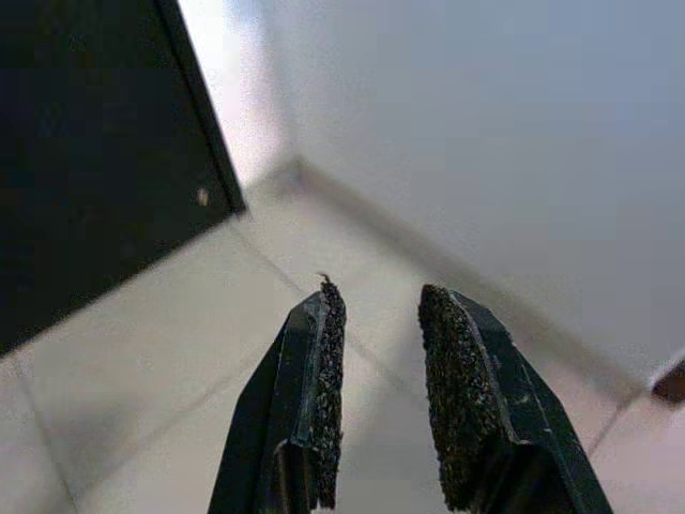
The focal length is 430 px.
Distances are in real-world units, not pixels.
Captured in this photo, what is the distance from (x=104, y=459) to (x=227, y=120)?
0.771 meters

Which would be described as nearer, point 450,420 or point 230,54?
point 450,420

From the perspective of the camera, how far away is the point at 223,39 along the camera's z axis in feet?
3.028

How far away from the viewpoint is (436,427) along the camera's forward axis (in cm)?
9.4

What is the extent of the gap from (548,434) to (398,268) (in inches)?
38.33

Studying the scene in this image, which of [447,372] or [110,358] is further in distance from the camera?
[110,358]

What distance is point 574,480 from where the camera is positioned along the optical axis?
0.062 metres

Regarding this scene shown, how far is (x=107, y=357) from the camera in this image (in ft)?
3.087

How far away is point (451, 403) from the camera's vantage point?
8.4 cm

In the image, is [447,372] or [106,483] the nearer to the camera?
[447,372]

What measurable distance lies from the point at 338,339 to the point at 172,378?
36.12 inches

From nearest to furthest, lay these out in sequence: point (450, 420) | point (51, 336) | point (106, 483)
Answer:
point (450, 420), point (106, 483), point (51, 336)

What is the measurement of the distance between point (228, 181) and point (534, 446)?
1110 millimetres

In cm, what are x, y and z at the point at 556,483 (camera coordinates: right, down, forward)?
(3.1, 3.5, 6.3)

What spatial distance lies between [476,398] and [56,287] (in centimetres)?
111.0

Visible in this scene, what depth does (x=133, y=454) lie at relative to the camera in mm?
828

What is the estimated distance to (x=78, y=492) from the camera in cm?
80.7

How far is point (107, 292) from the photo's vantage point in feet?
3.437

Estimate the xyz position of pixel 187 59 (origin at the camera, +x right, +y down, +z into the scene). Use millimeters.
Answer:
(-329, -380, 884)

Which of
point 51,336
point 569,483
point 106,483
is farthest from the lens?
point 51,336

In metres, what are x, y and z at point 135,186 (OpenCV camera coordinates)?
(-0.472, -0.127, 0.953)

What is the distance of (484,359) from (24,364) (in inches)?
46.88

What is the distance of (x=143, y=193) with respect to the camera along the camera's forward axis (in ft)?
3.202
